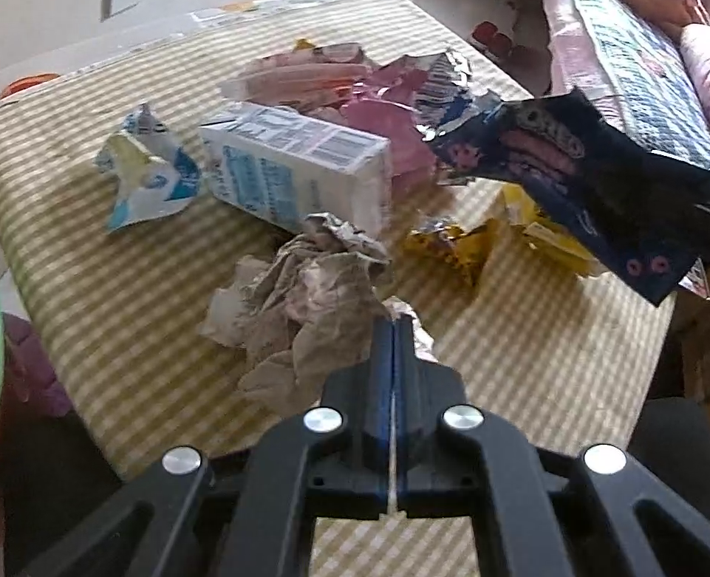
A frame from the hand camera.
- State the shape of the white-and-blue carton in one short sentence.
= It is a rectangular box.
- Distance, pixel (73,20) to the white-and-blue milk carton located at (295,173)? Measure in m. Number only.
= 0.556
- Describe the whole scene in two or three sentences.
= A black two-fingered gripper reaches over a table with a checked cover, where a carton, crumpled paper and several used wrappers are scattered. A dark blue packet lies toward the right side, and patterned fabric is visible beyond the table at the upper right.
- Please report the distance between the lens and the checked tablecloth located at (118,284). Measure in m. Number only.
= 0.228
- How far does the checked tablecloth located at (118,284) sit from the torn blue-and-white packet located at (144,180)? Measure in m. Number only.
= 0.060
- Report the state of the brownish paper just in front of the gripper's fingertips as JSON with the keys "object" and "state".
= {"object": "brownish paper", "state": "crumpled"}
